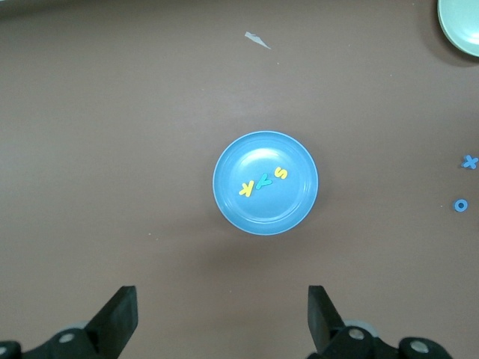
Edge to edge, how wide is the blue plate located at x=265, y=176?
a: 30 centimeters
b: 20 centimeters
b
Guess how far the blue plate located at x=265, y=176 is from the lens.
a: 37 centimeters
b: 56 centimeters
b
